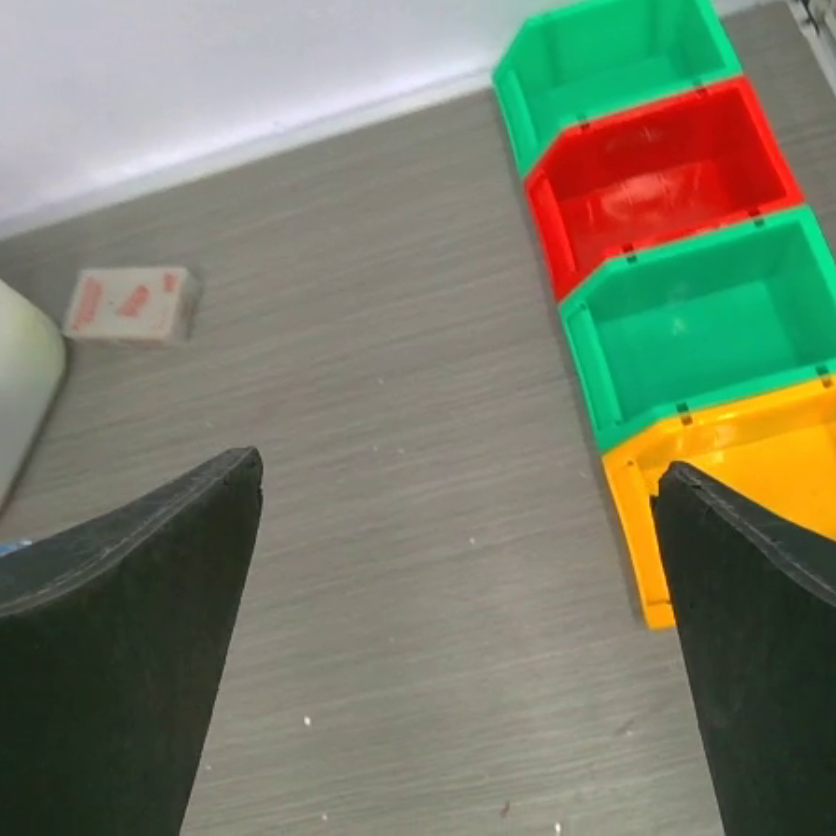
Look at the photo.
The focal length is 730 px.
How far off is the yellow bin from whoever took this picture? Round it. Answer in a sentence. From the viewpoint of this photo, the yellow bin is 51 centimeters away.
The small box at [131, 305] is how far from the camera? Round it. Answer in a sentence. As far as I can tell, the small box at [131, 305] is 65 centimeters from the camera.
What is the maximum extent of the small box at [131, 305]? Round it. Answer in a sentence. Measured end to end, the small box at [131, 305] is approximately 12 centimeters.
